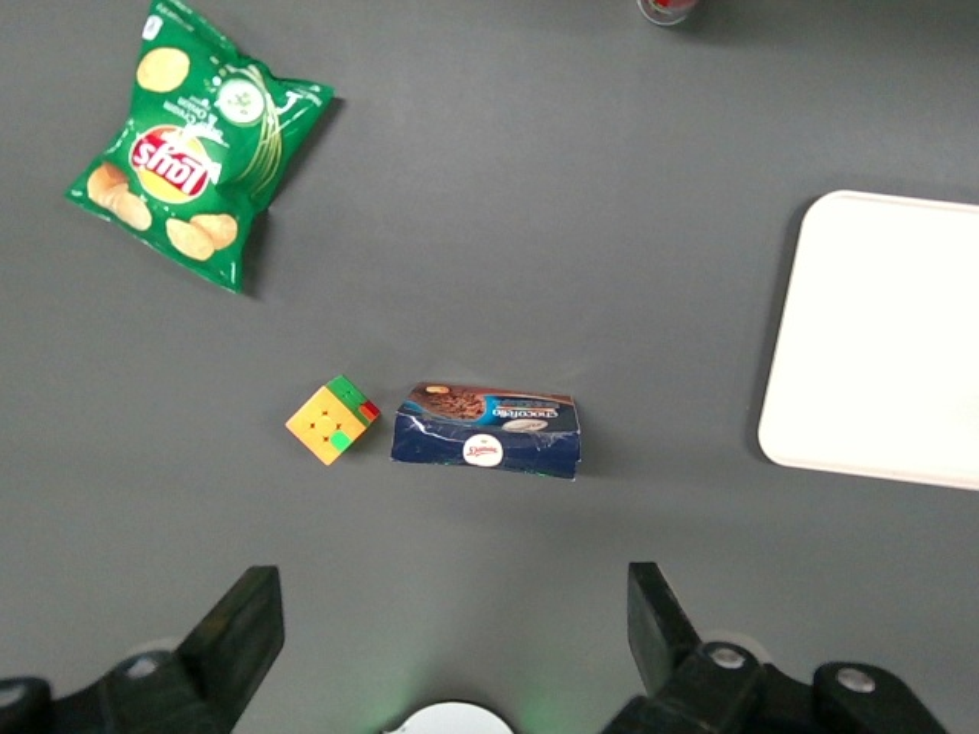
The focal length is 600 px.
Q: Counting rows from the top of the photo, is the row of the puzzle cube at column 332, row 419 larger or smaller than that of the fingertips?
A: smaller
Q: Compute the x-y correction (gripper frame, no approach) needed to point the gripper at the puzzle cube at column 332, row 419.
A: left 5.1 inches, down 1.9 inches
